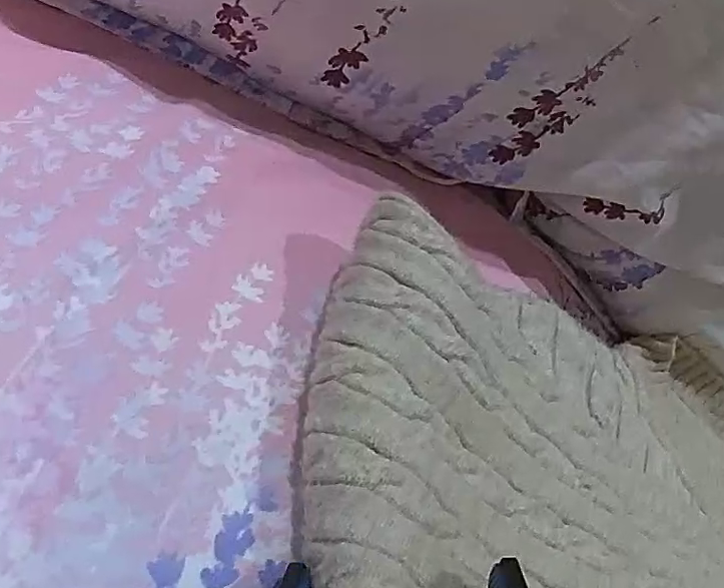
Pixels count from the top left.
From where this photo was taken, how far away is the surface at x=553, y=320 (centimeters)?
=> 20.9
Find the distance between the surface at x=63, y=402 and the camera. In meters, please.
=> 0.113
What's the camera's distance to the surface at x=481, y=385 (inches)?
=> 6.2
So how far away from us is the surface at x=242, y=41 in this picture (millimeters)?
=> 187
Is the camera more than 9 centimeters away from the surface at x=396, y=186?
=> Yes.
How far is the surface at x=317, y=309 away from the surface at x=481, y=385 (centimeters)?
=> 4.8
